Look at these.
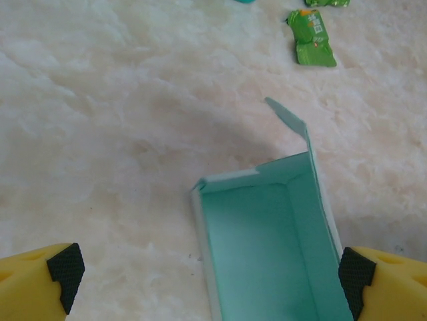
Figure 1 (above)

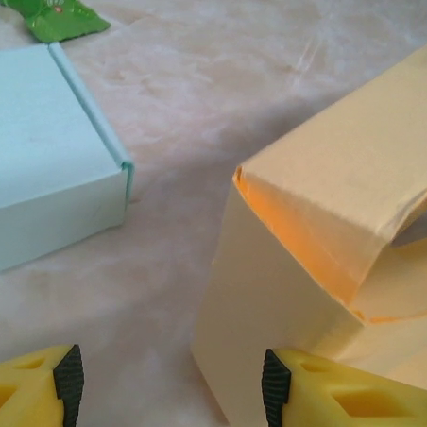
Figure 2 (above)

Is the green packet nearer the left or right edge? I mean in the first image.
right
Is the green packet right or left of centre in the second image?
left
